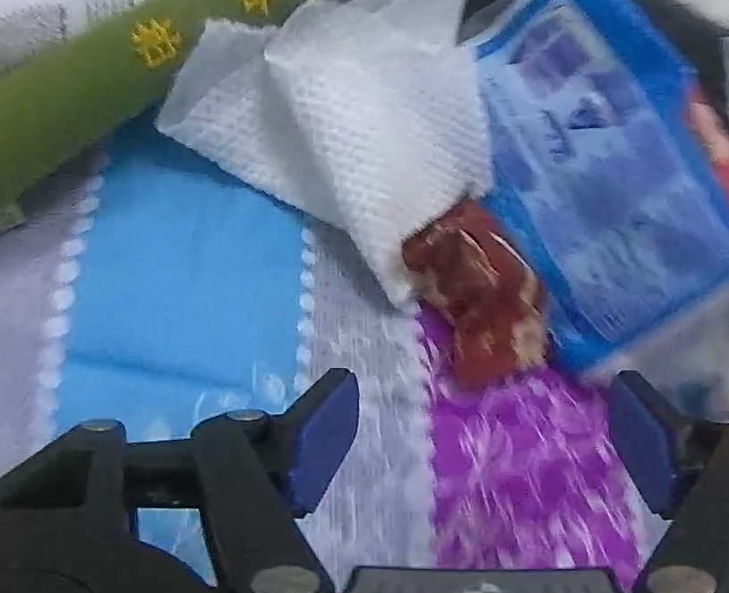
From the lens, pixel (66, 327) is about 7.8 inches away.
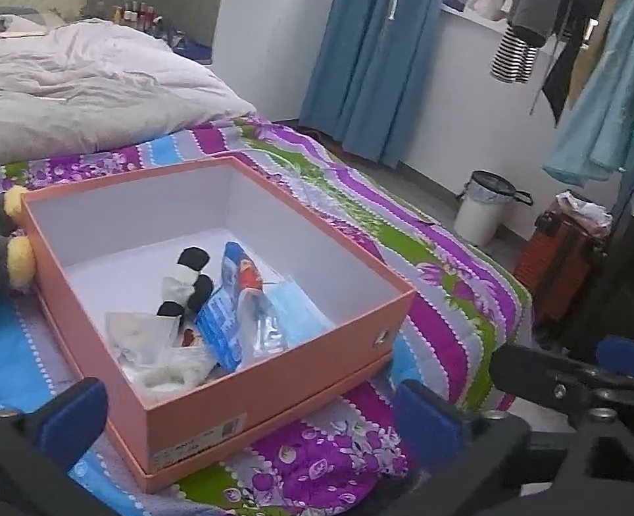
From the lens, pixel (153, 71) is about 46.0 inches away.
